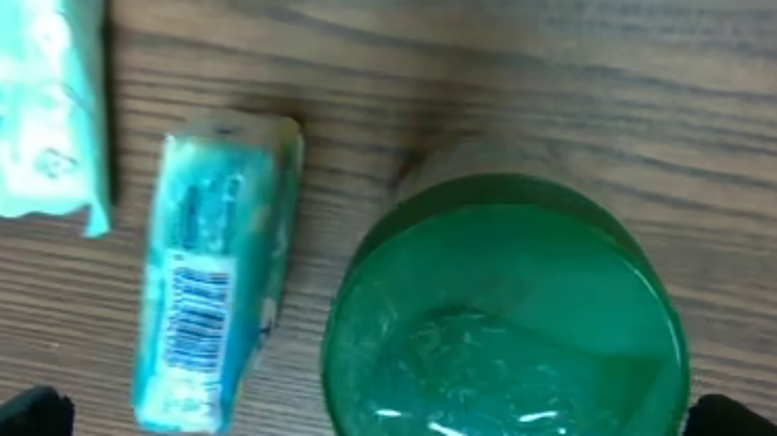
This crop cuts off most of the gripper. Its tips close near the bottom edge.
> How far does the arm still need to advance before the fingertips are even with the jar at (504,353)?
~2.4 cm
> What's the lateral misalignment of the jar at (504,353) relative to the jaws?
1.9 cm right
